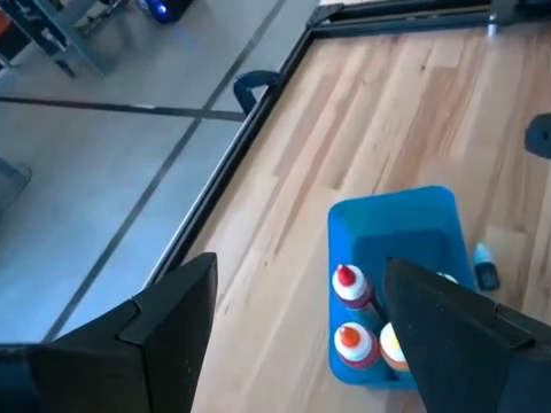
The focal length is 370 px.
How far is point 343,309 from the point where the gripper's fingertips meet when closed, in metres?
0.252

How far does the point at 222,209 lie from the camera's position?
0.566m

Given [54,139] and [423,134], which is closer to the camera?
[423,134]

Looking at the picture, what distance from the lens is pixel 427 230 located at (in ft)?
1.357

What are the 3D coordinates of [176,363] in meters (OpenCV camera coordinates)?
(-0.019, 0.030, 0.071)

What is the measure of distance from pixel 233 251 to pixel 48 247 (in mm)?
2098

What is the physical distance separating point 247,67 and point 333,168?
209.5 centimetres

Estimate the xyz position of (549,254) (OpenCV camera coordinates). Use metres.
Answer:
(0.266, 0.046, 0.358)

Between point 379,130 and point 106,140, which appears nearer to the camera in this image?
point 379,130

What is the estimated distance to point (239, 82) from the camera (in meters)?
0.668

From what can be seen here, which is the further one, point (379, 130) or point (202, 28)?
point (202, 28)

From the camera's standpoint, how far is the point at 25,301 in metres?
1.980

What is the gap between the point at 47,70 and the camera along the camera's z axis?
12.731ft

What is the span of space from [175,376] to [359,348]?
9.55 inches

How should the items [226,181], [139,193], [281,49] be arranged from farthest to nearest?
[281,49], [139,193], [226,181]

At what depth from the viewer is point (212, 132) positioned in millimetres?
2156

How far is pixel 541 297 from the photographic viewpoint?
13.41 inches

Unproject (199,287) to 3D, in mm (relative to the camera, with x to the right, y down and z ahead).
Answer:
(-18, 19, 85)

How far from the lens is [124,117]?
267.9cm

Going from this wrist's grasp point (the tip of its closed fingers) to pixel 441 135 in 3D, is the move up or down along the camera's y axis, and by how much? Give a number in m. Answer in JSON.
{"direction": "up", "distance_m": 0.112}

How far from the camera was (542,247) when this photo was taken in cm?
36.4

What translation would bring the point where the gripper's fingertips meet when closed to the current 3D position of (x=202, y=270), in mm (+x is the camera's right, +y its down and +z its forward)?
(-27, -4, -18)

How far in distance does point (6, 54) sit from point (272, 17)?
3.374 m

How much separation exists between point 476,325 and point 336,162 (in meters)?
0.473

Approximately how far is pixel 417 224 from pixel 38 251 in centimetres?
237.2

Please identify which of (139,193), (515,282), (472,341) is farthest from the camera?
(139,193)

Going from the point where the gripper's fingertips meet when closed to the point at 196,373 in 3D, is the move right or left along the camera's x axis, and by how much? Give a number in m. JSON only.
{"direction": "left", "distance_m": 0.028}
